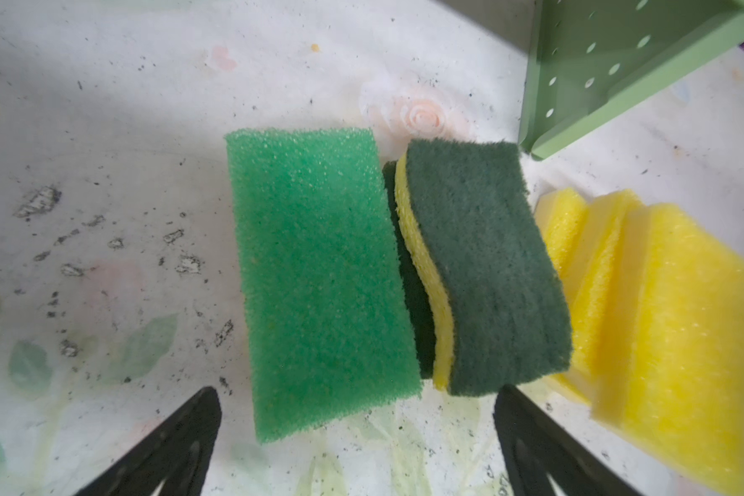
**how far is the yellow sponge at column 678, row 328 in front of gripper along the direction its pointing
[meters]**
In the gripper's forward direction, the gap from the tips to the yellow sponge at column 678, row 328 measures 0.039 m.

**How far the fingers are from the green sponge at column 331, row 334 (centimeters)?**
From the fingertips, the distance to the green sponge at column 331, row 334 comes to 2.7 cm.

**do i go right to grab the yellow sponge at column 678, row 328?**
Yep.

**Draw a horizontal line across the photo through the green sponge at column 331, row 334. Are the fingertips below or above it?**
The fingertips appear below the green sponge at column 331, row 334 in the photo.

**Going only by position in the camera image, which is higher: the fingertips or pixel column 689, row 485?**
The fingertips are higher in the camera image.

